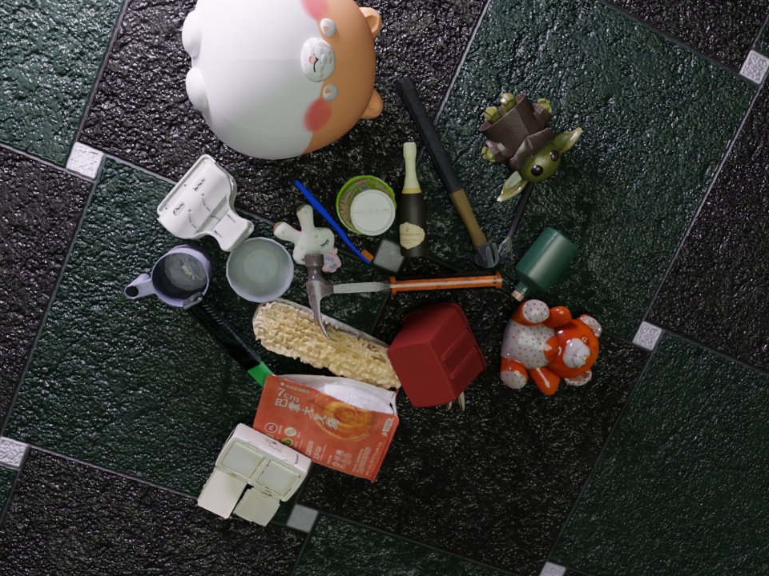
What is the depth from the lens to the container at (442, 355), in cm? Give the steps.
Edges: (414, 311), (455, 400)
Physical span across the line of sight ≈ 16.5 cm
Apparent span = √((455 − 414)² + (400 − 311)²) = 98 px
Focal length ≈ 740 px
Distance from the camera = focal length × physical span / apparent span = 740 × 16.5 / 98 = 124.6 cm
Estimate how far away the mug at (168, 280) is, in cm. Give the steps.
Edges: (125, 287), (208, 287)
Physical span across the line of sight ≈ 12.9 cm
Apparent span = 208 − 125 = 83 px
Distance from the camera = focal length × physical span / apparent span = 740 × 12.9 / 83 = 115.0 cm
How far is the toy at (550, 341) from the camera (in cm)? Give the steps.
Edges: (500, 347), (598, 347)
Physical span across the line of sight ≈ 16.9 cm
Apparent span = 598 − 500 = 98 px
Distance from the camera = focal length × physical span / apparent span = 740 × 16.9 / 98 = 127.6 cm
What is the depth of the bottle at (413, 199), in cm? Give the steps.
Edges: (409, 141), (414, 257)
Physical span across the line of sight ≈ 18.9 cm
Apparent span = √((414 − 409)² + (257 − 141)²) = 116 px
Distance from the camera = focal length × physical span / apparent span = 740 × 18.9 / 116 = 120.6 cm
